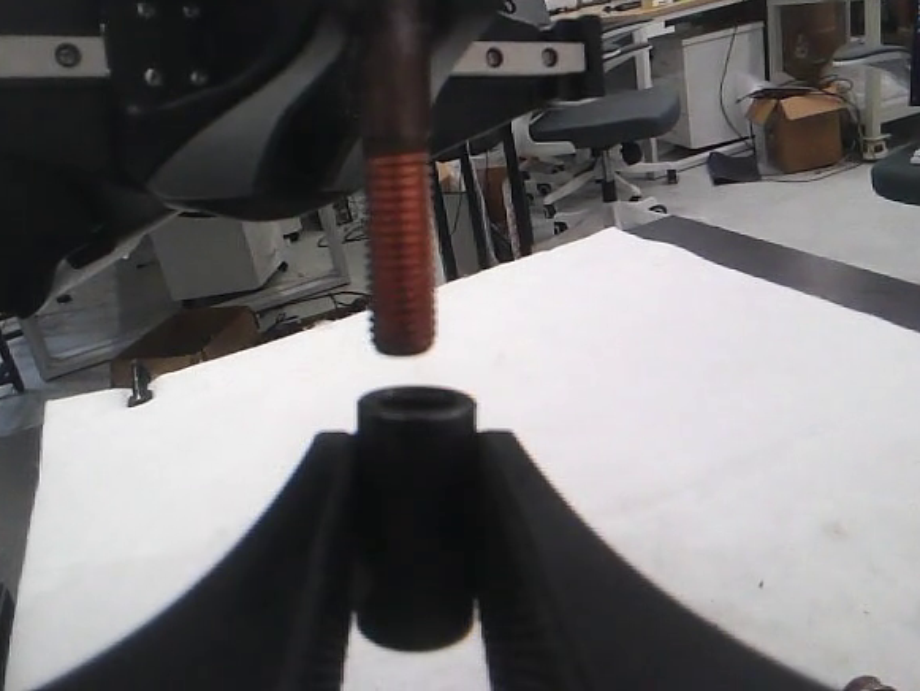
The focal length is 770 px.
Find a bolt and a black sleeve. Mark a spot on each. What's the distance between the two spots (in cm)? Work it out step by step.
Bolt: pixel (401, 233), depth: about 10.3 cm
Black sleeve: pixel (417, 461), depth: about 10.5 cm
Difference across the image: about 3.1 cm
Depth difference = 10.5 - 10.3 = 0.2 cm
Total distance = sqrt(difference across the image^2 + depth difference^2) = sqrt(3.1^2 + 0.2^2) = 3.1 cm
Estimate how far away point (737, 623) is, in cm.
34.3
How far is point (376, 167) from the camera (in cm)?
10.2
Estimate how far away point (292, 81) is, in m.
0.109
